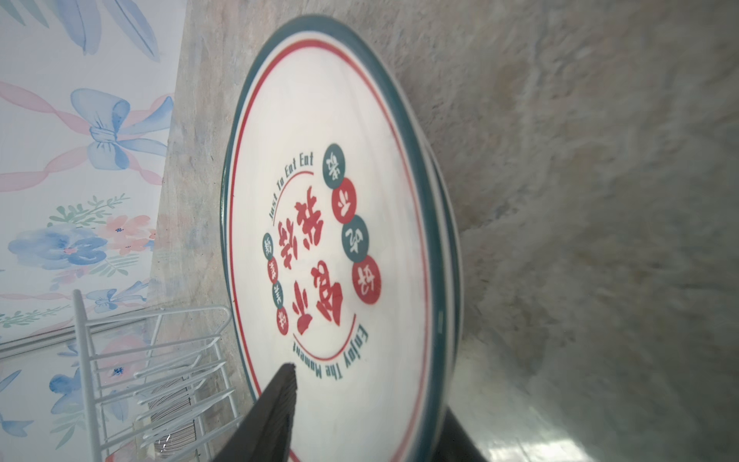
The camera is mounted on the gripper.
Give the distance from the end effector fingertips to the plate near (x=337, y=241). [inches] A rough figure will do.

roughly 2 inches

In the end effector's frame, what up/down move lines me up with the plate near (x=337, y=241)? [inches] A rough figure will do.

1 inch up

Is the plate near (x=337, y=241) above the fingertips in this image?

yes

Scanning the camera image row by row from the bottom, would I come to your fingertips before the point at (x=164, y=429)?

no

